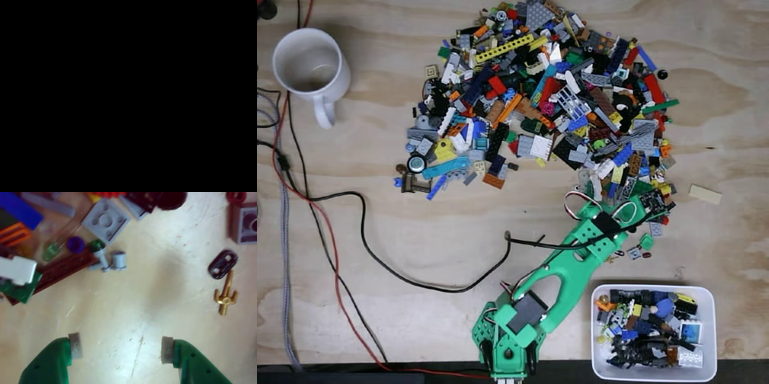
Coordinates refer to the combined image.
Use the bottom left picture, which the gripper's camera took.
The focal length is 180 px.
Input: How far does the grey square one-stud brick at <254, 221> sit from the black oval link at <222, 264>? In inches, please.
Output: They're about 1.5 in apart.
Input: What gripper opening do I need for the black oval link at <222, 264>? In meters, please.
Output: Something like 0.017 m.
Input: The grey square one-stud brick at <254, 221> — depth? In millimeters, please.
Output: The grey square one-stud brick at <254, 221> sits about 137 mm away.
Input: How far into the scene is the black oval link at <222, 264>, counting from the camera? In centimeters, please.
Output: Roughly 15.5 cm from the viewpoint.
